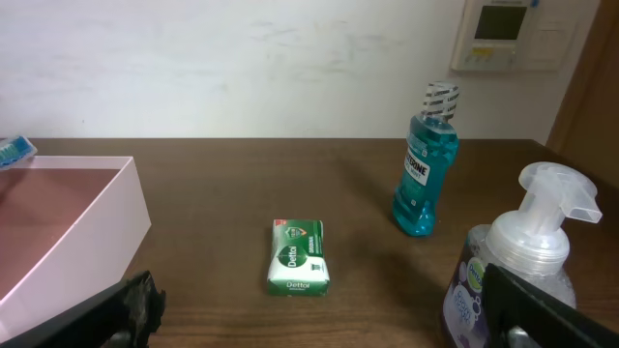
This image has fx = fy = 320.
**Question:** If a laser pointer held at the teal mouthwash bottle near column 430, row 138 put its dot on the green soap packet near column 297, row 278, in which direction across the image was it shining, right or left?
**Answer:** left

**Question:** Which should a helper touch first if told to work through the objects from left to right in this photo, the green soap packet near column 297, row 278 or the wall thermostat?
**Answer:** the green soap packet

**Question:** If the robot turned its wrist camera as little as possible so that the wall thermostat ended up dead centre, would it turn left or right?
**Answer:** right

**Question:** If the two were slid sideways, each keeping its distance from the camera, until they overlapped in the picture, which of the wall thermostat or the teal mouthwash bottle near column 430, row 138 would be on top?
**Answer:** the teal mouthwash bottle

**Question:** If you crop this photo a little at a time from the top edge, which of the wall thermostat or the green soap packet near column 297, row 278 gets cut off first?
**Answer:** the wall thermostat

